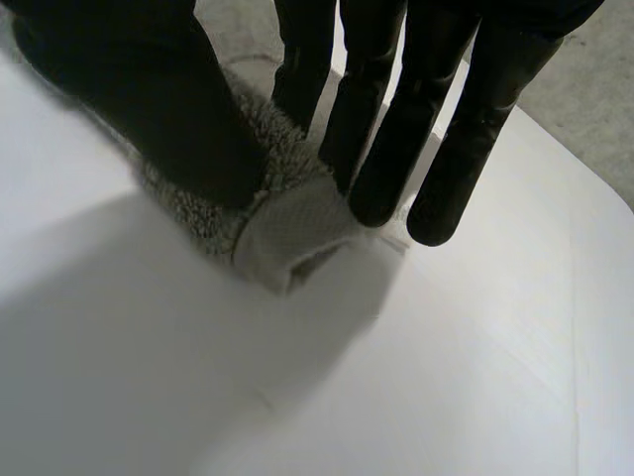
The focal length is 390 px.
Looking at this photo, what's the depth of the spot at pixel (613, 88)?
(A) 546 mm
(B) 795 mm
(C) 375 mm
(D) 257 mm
A
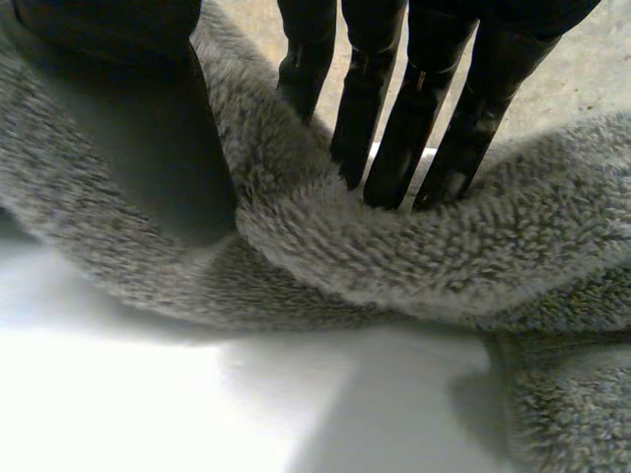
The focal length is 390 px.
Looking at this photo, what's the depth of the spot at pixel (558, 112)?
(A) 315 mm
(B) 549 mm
B
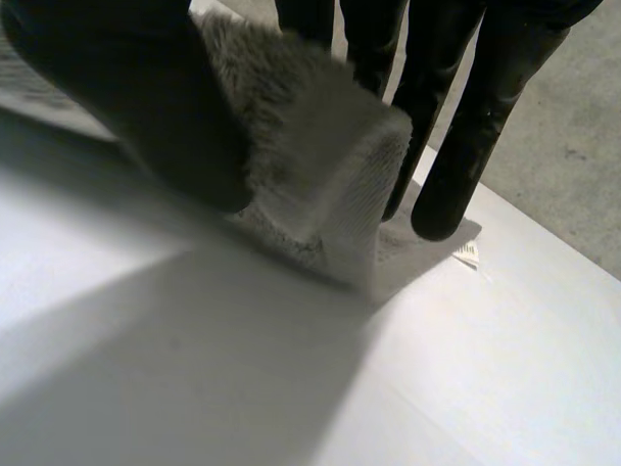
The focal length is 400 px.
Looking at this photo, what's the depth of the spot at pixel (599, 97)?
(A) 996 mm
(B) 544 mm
B
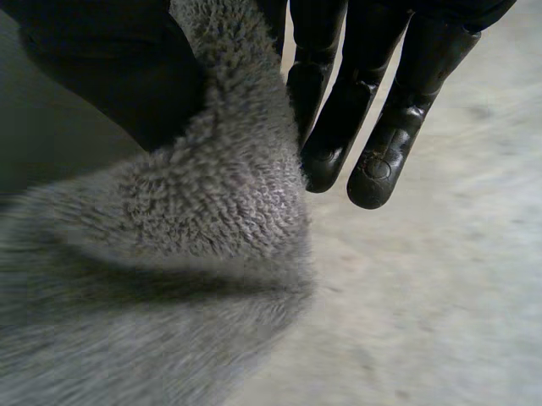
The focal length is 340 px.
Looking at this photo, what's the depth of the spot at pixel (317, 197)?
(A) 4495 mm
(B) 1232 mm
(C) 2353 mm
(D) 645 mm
D
